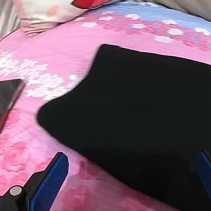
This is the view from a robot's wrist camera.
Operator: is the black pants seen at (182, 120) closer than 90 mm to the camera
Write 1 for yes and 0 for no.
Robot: 0
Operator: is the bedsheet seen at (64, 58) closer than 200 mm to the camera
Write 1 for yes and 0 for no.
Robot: 0
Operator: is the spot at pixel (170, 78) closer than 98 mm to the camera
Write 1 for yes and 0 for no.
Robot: 0
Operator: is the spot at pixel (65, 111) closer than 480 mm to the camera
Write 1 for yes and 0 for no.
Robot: 1
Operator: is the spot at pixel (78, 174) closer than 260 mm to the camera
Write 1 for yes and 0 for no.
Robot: 1
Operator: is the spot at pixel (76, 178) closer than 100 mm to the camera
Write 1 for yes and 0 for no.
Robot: 0
